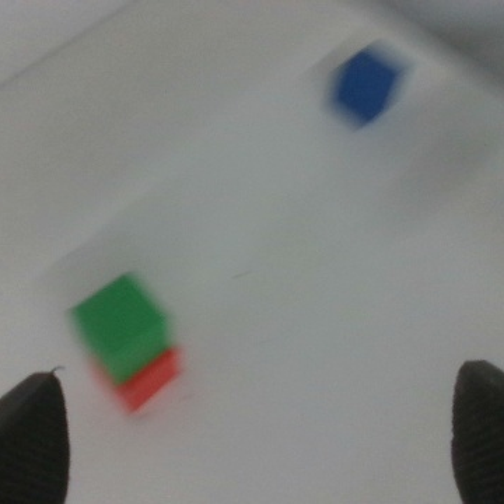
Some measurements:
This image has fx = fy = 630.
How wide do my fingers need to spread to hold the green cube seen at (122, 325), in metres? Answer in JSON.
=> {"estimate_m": 0.050}
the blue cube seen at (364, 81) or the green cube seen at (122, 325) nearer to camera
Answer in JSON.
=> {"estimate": "green cube"}
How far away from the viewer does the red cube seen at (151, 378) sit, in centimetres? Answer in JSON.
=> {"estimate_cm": 48.2}
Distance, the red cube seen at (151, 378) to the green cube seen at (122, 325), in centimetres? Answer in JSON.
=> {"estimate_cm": 7.2}
